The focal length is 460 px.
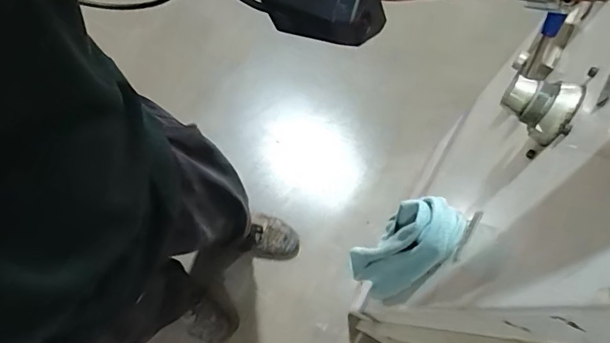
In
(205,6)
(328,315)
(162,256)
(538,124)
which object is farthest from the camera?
(205,6)

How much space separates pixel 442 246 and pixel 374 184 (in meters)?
0.85

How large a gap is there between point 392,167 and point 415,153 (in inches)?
3.02

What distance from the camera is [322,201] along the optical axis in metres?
1.36

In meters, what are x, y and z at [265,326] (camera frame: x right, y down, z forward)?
(-0.111, 0.439, 1.307)

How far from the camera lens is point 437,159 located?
128.4 cm

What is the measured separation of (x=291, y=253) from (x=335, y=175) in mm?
266

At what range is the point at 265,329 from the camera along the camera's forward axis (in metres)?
1.31

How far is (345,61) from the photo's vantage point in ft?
4.49

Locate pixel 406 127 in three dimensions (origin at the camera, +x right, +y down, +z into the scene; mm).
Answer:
(294, -129, 1337)

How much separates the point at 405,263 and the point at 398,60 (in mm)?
843

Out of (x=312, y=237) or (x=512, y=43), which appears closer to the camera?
(x=512, y=43)

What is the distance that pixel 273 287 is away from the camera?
1.32m

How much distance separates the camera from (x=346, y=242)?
1.31 metres

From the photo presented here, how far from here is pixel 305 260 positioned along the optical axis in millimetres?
1305

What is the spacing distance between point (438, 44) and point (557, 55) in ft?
2.49

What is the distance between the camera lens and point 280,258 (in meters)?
1.30

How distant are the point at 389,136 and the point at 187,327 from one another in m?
0.77

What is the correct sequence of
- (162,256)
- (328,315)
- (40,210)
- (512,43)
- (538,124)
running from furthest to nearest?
(328,315), (512,43), (162,256), (538,124), (40,210)

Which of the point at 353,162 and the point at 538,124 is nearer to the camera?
the point at 538,124

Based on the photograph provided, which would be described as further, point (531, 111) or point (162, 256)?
point (162, 256)

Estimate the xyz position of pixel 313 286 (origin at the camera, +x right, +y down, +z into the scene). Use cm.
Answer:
(2.4, 32.2, 129.4)

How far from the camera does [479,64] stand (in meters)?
1.24
